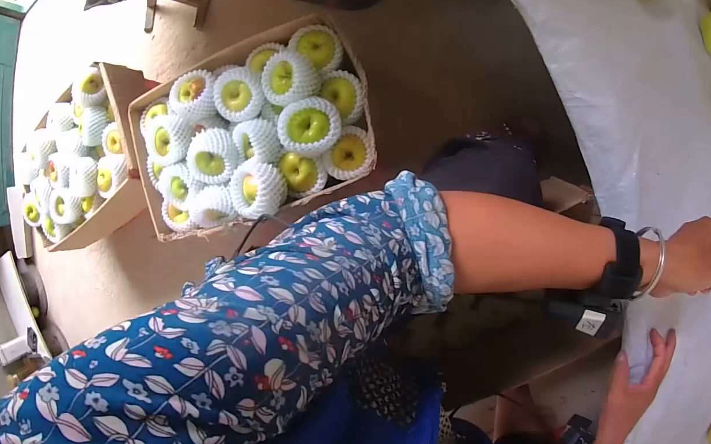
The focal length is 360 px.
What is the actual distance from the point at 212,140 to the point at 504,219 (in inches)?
16.86

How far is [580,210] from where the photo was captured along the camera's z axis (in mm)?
434

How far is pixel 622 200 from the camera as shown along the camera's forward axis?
0.278m

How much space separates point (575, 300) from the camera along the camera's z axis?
0.230m

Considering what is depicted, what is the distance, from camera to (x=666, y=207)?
0.894 ft

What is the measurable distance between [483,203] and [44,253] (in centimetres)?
146.3

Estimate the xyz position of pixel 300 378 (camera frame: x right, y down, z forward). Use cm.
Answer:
(-2.2, 6.3, 13.2)

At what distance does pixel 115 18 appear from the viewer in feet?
2.247

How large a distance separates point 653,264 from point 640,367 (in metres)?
0.228

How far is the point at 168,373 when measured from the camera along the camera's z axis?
0.312 ft

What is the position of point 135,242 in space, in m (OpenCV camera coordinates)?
(-0.613, 0.067, 0.852)

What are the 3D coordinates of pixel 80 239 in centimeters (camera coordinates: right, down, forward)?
(-71.2, 6.0, 71.5)

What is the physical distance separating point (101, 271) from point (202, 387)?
113.9cm

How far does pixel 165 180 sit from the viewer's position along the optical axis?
20.35 inches

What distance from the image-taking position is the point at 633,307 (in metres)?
0.291

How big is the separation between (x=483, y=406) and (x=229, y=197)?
0.715 m

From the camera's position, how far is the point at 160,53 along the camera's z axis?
761mm
